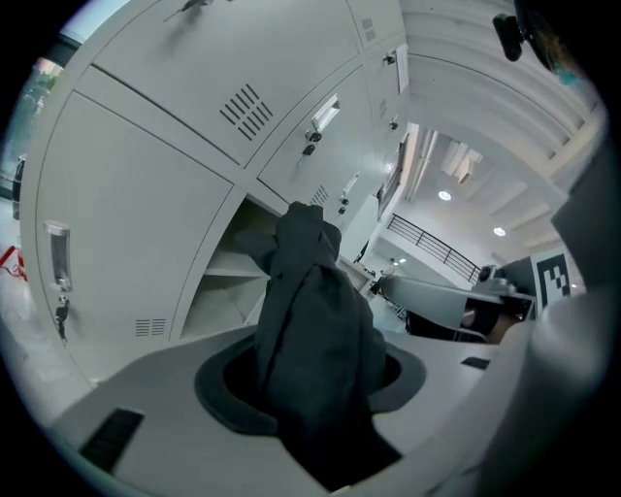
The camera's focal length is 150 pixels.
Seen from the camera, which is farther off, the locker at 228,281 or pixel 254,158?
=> the locker at 228,281
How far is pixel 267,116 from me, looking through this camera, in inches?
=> 7.0 in
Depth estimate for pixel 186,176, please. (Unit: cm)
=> 14.8 cm
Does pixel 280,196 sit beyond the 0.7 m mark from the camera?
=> no
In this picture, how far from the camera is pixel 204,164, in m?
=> 0.157 m
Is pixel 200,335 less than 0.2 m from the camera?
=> no
